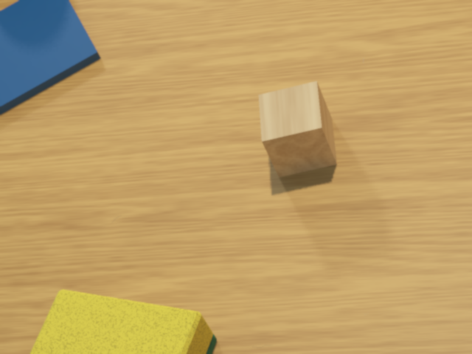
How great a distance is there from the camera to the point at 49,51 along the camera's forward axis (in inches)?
36.74

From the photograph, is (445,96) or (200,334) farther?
(445,96)

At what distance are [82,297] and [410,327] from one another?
18.4 cm

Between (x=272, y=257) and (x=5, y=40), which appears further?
(x=5, y=40)

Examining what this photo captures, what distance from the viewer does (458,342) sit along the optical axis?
715 millimetres

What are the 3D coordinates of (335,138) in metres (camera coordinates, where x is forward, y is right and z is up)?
(0.821, 0.060, 0.023)

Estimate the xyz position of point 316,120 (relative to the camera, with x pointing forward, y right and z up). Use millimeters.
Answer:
(786, 46, 32)

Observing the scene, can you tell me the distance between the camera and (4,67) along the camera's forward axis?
938 mm

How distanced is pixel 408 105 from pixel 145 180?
16.7 cm

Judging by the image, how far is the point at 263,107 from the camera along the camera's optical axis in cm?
80.4

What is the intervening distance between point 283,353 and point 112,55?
274 millimetres

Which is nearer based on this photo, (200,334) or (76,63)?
(200,334)

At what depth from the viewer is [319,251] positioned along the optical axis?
776mm

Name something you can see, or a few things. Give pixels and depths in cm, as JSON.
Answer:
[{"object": "block", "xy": [297, 129], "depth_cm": 78.6}]

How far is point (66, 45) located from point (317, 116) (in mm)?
224

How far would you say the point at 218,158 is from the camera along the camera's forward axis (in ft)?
2.753

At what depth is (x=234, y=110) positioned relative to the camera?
2.818 feet

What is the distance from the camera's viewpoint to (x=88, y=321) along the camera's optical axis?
2.486 ft
